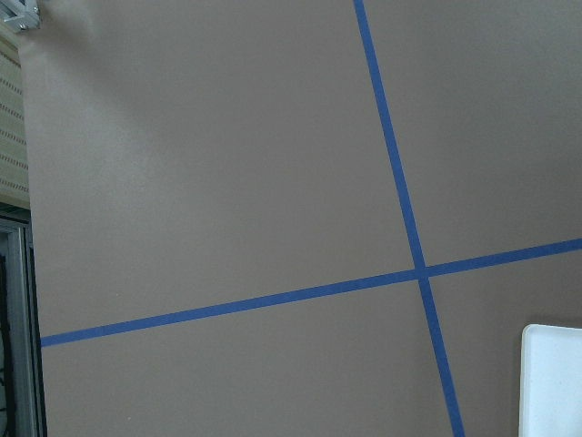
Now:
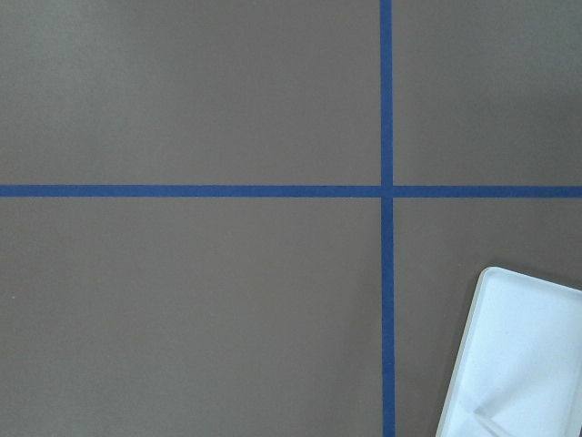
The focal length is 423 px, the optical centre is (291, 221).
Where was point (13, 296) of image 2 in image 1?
[125, 418]
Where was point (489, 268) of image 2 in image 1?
[529, 325]
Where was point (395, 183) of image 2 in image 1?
[427, 264]
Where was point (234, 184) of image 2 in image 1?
[290, 290]
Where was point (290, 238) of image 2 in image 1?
[346, 328]
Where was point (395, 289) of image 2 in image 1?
[448, 358]
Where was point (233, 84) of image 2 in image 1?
[274, 208]
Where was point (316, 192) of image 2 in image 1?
[361, 285]
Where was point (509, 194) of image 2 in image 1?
[531, 255]
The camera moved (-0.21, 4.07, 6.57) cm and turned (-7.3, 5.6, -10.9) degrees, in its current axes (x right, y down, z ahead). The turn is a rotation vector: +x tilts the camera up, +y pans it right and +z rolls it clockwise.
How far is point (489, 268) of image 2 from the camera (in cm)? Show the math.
Same point in image 1: (529, 325)
Lens distortion: small
With the camera's turn undone = (529, 325) rotated by (7.3, -5.6, 10.9) degrees = (455, 302)
Shift in x = 455 − 489 = -34 px
Pixels from centre = 455 − 291 = 164 px
Depth = (focal length × move right − pixels from centre × move ahead) / shift = (423 × (-0.21) − 164 × 6.57) / (-34) = (-88.83 − 1077.48) / (-34) = -1166.31 / (-34) = 34.3 cm
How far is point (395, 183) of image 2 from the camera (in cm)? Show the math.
Same point in image 1: (427, 264)
Lens distortion: small
With the camera's turn undone = (427, 264) rotated by (7.3, -5.6, 10.9) degrees = (377, 230)
Shift in y = 230 − 183 = 47 px
Pixels from centre = 230 − 221 = 9 px
Depth = (focal length × move down − pixels from centre × move ahead) / shift = (423 × 4.07 − 9 × 6.57) / 47 = (1721.61 − 59.13) / 47 = 1662.48 / 47 = 35.4 cm
